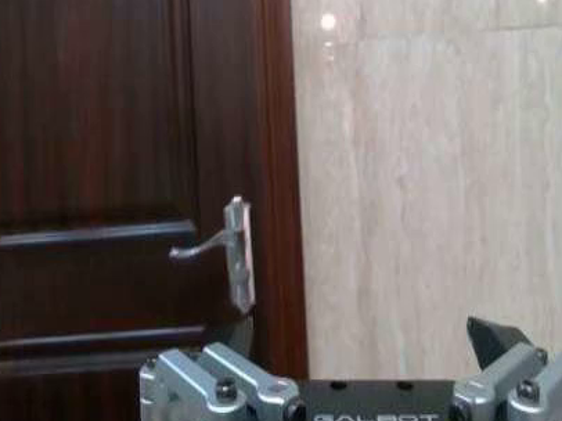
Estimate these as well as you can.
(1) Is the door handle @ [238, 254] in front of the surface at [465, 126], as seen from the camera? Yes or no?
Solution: no
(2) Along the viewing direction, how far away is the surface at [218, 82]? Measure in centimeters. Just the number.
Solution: 77.9
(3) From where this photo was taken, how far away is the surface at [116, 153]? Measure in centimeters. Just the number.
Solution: 81.4
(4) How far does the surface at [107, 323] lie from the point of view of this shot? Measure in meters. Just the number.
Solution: 0.839
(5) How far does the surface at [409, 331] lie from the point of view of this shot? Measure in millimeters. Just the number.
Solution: 671
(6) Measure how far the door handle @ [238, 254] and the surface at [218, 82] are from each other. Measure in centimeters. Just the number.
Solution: 22.3
